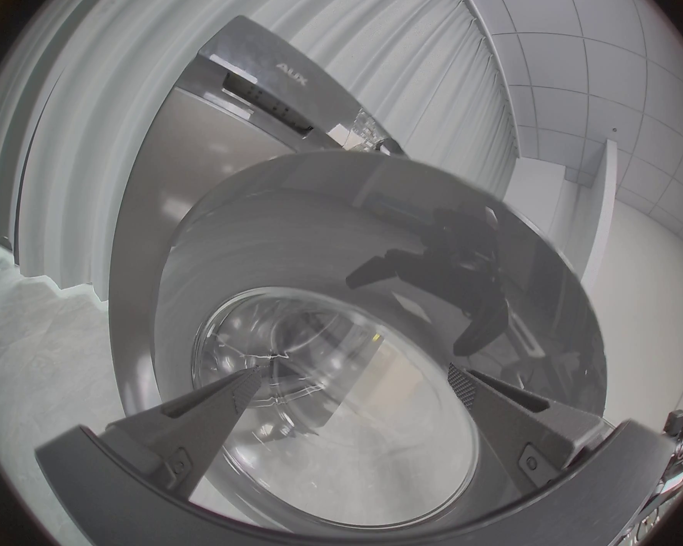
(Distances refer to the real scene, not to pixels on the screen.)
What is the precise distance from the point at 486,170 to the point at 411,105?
123.9 centimetres

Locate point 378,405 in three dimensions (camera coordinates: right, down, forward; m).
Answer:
(0.170, 0.625, 0.829)

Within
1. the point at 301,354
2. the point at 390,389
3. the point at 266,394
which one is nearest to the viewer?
the point at 266,394

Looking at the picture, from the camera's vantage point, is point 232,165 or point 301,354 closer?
point 232,165

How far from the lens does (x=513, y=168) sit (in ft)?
6.518

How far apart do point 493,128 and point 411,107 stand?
1331 mm

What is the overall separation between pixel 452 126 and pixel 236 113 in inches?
60.35

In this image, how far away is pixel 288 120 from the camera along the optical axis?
0.200 meters

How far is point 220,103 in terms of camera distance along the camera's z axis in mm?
154

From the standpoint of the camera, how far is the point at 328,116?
21.4 centimetres

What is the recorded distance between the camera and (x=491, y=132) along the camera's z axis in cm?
136.6

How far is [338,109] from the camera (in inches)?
8.64

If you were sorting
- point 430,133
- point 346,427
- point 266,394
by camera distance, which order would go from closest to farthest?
point 266,394, point 346,427, point 430,133

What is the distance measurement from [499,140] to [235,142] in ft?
8.456

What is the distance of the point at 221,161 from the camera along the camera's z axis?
18.6cm

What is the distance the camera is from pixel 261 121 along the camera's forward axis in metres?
0.186

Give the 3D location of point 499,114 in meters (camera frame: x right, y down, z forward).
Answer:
(1.646, -1.670, 1.354)

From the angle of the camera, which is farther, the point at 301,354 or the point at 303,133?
the point at 301,354

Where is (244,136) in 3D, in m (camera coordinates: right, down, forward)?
(-0.111, -0.154, 0.185)

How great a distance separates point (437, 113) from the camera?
3.152ft

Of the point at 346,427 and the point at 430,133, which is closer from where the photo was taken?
the point at 346,427

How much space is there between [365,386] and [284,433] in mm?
431

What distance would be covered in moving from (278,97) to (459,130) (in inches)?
62.66
